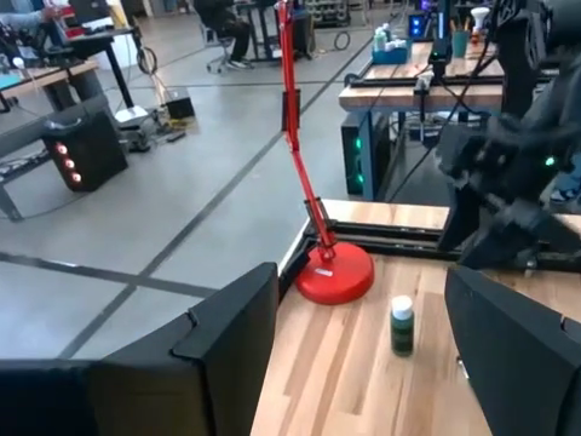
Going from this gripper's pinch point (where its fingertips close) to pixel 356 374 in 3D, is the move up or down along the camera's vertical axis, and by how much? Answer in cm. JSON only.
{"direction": "down", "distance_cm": 21.2}

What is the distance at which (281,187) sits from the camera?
10.796 ft

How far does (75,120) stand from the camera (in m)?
3.91

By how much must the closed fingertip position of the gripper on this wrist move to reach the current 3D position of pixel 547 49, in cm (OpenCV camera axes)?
(20.6, -17.0, 21.7)

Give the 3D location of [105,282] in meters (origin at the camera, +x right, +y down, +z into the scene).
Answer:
(-1.151, 0.408, 2.574)

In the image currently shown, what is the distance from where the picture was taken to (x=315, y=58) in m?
6.10

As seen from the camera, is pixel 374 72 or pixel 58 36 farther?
pixel 58 36

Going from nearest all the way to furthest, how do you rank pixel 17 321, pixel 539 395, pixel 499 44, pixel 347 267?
1. pixel 539 395
2. pixel 499 44
3. pixel 347 267
4. pixel 17 321

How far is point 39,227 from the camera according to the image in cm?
338.6

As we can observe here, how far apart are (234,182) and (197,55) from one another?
4.16 meters

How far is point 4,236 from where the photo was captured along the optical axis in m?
3.33

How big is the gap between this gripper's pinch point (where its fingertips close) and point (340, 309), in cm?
60.0

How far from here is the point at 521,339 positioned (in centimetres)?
6.7

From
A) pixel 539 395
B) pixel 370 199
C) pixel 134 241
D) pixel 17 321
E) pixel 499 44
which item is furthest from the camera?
pixel 134 241

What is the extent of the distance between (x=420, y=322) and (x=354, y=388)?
16.2 centimetres

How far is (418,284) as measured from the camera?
705 millimetres

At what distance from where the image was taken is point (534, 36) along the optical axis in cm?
33.4

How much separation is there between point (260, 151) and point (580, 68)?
377.0 centimetres

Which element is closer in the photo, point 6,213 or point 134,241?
point 134,241

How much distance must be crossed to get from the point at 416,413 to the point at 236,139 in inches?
161.37

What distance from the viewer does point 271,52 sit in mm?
6019

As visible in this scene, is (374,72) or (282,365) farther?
(374,72)

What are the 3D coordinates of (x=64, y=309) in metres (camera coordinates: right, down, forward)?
(-1.314, 0.536, 2.414)

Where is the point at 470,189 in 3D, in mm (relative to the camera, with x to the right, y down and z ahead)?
(190, -30, 397)

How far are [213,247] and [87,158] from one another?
1885 millimetres

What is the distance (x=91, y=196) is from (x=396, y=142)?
108.89 inches

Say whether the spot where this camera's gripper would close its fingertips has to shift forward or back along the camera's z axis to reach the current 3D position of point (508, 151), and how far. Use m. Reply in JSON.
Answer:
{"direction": "forward", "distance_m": 0.220}
